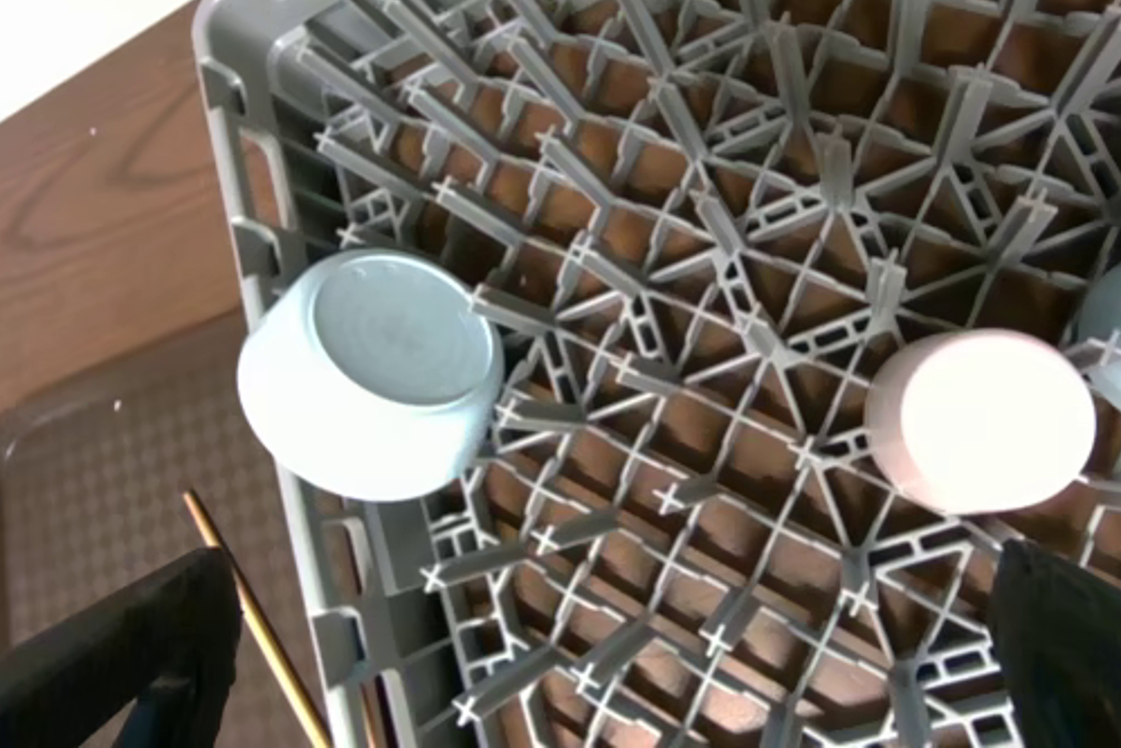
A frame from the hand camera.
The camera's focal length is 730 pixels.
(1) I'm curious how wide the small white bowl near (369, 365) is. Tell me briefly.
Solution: Something like 10.4 centimetres.
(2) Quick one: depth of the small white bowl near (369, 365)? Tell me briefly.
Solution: Somewhere near 29.4 centimetres.
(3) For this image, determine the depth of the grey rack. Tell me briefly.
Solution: 37.0 centimetres.
